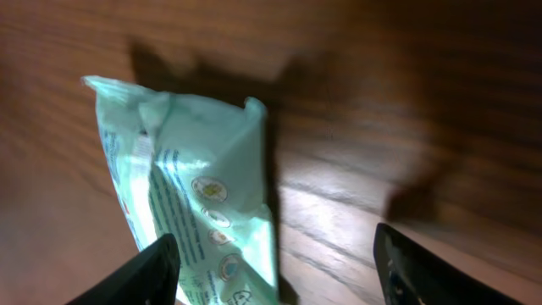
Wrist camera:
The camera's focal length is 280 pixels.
The green packet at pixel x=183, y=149 sideways from the fingers: how far (centimetres)? No need to be exact. Say it as you would aloud. Answer: left: three centimetres
Along the gripper's own up/down axis, how far is the green packet from the gripper's pointing line (centimetres)? No need to be exact. Say it as you would aloud. Answer: up: three centimetres
